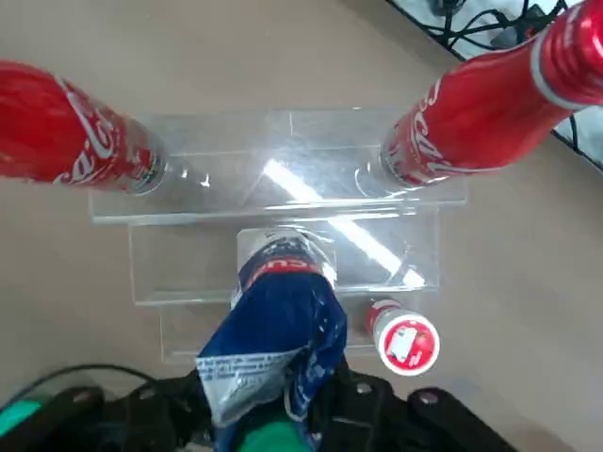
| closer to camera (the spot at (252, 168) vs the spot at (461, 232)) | the spot at (252, 168) |
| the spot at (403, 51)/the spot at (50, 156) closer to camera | the spot at (50, 156) |
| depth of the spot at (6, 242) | 0.423 metres |
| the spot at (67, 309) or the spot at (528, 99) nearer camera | the spot at (528, 99) |
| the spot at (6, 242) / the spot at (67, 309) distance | 0.105 metres |
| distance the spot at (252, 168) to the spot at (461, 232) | 0.280 metres |
